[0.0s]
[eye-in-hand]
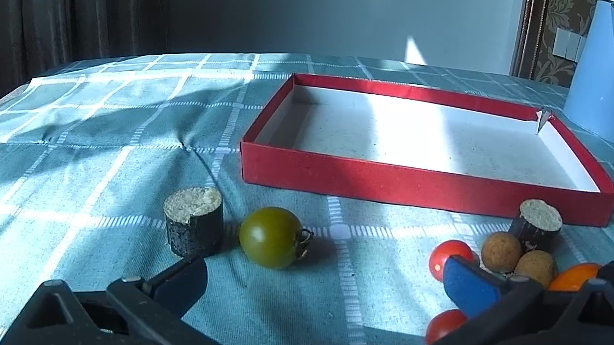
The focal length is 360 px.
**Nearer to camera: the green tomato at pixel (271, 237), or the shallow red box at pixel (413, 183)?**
green tomato

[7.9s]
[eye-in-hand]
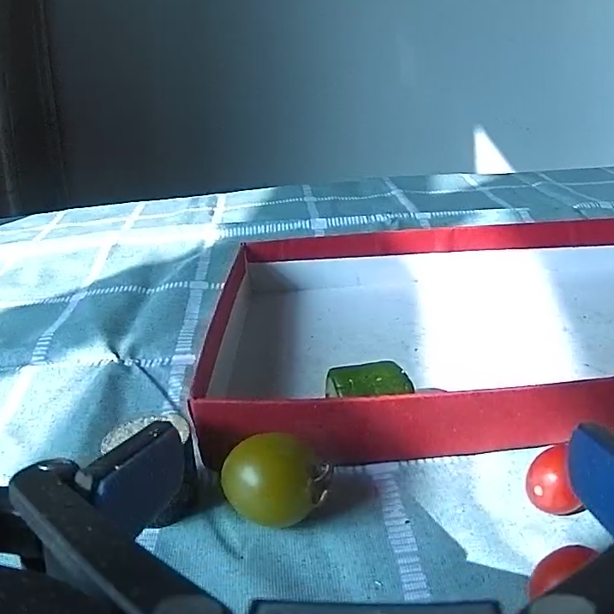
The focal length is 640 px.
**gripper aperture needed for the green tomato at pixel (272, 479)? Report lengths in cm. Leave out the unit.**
3.5

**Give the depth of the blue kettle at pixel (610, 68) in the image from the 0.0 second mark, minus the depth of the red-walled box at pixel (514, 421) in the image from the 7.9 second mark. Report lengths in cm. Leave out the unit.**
17.6

